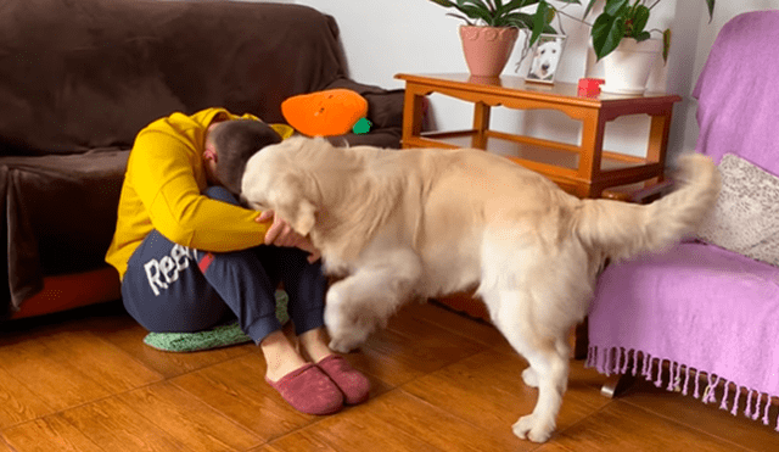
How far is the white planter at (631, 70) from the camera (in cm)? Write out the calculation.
Edge pixels: (601, 61), (656, 61)
Real size ≈ 16.7 cm
Size in pixels = 656 - 601 = 55 px
Focal length ≈ 730 px
Depth = focal length * real size / size in pixels = 730 * 16.7 / 55 = 221.7 cm
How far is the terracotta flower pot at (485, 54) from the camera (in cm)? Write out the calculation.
Edge pixels: (458, 33), (519, 33)
Real size ≈ 21.1 cm
Size in pixels = 519 - 458 = 61 px
Depth = focal length * real size / size in pixels = 730 * 21.1 / 61 = 252.5 cm
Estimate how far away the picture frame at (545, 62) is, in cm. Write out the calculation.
Edge pixels: (551, 34), (539, 83)
Real size ≈ 17.3 cm
Size in pixels = sqrt((551 - 539)^2 + (83 - 34)^2) = 50 px
Depth = focal length * real size / size in pixels = 730 * 17.3 / 50 = 252.6 cm
